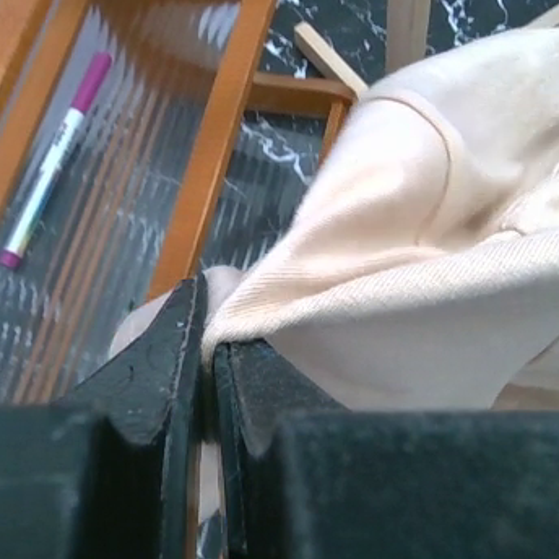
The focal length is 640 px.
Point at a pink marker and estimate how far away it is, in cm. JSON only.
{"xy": [12, 254], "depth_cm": 34.7}
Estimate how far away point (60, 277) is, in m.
0.346
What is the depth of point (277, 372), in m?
0.091
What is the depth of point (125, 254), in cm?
34.6
